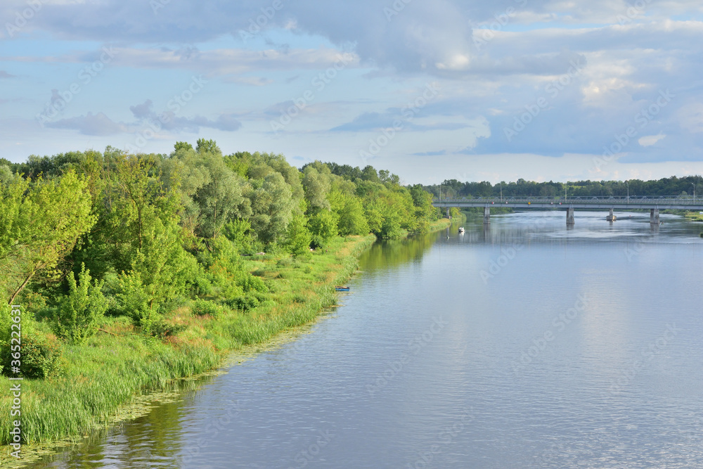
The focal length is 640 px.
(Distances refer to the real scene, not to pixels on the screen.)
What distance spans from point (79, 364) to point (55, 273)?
943cm

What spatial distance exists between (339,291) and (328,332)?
18982mm

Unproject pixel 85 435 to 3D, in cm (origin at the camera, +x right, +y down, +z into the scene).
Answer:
(-1258, 951, 3025)

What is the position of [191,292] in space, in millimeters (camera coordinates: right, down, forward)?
(-13920, 5079, 55688)

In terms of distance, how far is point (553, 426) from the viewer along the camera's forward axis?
105 ft

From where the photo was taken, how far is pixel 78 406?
1240 inches

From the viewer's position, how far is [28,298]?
43562 mm

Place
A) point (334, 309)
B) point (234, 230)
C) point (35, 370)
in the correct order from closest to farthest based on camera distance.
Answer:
point (35, 370) < point (334, 309) < point (234, 230)

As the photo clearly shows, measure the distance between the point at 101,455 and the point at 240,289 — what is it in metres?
29.2

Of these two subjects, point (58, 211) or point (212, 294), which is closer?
point (58, 211)

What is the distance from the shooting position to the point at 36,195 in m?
40.4

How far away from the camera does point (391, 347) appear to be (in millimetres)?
46812

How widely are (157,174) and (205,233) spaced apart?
28.5ft

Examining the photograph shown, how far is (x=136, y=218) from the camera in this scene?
46.5m

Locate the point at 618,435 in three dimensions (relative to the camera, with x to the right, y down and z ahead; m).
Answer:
(12.93, 9.72, 30.94)

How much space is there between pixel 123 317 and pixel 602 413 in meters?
31.6

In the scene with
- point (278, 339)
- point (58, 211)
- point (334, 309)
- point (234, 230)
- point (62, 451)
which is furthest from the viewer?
point (234, 230)

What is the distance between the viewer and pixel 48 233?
3994 centimetres

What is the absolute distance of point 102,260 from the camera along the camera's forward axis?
46.6 m

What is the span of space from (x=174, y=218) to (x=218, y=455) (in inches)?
988

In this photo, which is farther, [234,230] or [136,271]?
[234,230]

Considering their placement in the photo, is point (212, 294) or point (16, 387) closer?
point (16, 387)

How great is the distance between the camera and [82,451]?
1124 inches
